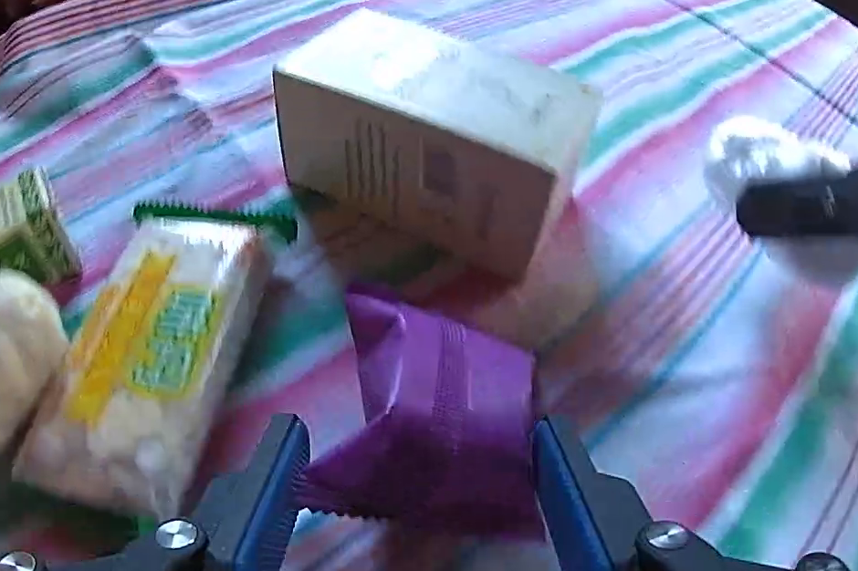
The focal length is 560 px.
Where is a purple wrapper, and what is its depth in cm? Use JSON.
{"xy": [439, 453], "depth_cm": 10.8}
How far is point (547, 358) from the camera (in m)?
0.161
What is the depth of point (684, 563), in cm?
6.7
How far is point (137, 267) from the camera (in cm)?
15.3
